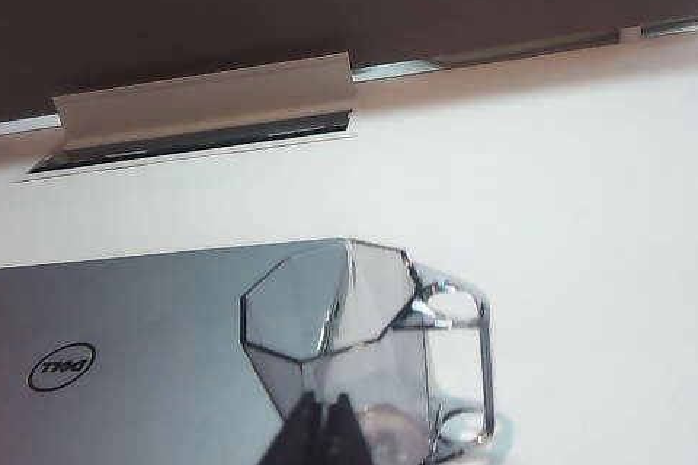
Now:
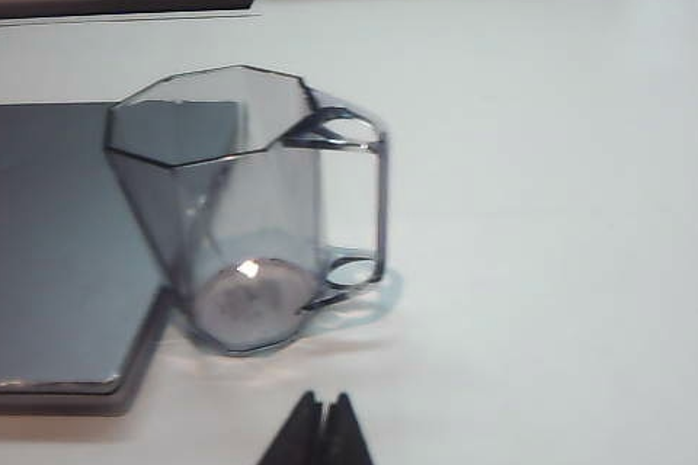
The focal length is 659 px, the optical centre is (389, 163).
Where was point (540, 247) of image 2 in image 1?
[647, 385]
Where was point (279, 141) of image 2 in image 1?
[390, 327]
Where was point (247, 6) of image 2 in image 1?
[344, 127]
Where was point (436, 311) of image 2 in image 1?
[548, 462]
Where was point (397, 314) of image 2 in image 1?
[510, 463]
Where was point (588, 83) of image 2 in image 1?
[682, 190]
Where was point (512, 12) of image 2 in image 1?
[597, 112]
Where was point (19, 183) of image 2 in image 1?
[160, 337]
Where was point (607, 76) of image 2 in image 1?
out of view
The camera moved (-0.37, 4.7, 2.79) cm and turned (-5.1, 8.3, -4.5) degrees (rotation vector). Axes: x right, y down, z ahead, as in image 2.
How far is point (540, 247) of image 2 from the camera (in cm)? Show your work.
Same point in image 1: (647, 385)
Lens distortion: small
Without the rotation = (647, 385) rotated by (5.1, -8.3, 4.5) degrees = (523, 328)
Parallax in y = 328 - 247 = 81 px
Pixels from centre = 328 - 163 = 165 px
Depth = (focal length × move down - pixels from centre × move ahead) / parallax = (659 × 4.7 - 165 × 2.79) / 81 = (3097.3 - 460.35) / 81 = 2636.95 / 81 = 32.6 cm
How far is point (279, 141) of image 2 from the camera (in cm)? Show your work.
Same point in image 1: (390, 327)
Lens distortion: small
Without the rotation = (390, 327) rotated by (5.1, -8.3, 4.5) degrees = (284, 263)
Parallax in y = 263 - 141 = 122 px
Pixels from centre = 263 - 163 = 100 px
Depth = (focal length × move down - pixels from centre × move ahead) / parallax = (659 × 4.7 - 100 × 2.79) / 122 = (3097.3 - 279) / 122 = 2818.3 / 122 = 23.1 cm
